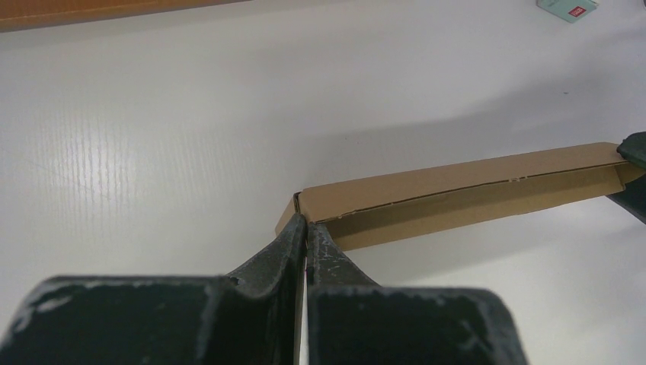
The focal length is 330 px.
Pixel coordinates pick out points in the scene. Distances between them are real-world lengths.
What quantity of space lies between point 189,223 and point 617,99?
492 millimetres

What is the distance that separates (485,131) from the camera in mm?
338

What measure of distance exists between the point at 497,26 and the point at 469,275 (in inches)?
10.97

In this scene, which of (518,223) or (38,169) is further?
(518,223)

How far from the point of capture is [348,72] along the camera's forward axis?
1.039 feet

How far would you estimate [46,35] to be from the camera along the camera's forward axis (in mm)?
264

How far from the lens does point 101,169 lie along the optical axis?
0.837 ft

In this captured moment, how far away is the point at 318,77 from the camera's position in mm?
309

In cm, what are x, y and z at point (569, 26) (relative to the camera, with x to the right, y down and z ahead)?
(30.0, -19.2, 39.3)

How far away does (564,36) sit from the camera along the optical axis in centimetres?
38.8

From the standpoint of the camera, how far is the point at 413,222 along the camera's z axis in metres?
0.16

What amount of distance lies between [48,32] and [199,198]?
0.18 meters

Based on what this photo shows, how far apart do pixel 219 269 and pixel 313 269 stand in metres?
0.19

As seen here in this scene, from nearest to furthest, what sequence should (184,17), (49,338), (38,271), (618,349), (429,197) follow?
(49,338) < (429,197) < (38,271) < (184,17) < (618,349)

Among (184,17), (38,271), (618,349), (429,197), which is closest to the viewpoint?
(429,197)

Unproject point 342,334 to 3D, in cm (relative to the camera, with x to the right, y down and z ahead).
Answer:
(0.2, 1.4, 3.1)

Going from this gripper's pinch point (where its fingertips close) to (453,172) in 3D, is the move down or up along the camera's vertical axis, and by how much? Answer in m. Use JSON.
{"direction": "up", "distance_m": 0.024}

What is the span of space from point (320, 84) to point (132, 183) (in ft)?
0.60

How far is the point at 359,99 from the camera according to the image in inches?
12.36

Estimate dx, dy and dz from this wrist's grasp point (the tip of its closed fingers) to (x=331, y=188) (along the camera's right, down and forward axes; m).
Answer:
(0.011, -0.016, 0.007)

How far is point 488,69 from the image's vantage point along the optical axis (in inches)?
13.94

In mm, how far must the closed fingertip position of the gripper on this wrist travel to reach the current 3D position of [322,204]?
11

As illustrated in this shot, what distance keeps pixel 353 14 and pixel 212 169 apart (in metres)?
0.21

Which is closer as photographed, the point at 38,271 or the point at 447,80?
the point at 38,271

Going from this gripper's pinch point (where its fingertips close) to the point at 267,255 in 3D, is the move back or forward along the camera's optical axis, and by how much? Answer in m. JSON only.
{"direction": "back", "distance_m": 0.053}

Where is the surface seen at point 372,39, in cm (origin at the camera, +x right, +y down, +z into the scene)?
(5.1, -14.7, 33.0)
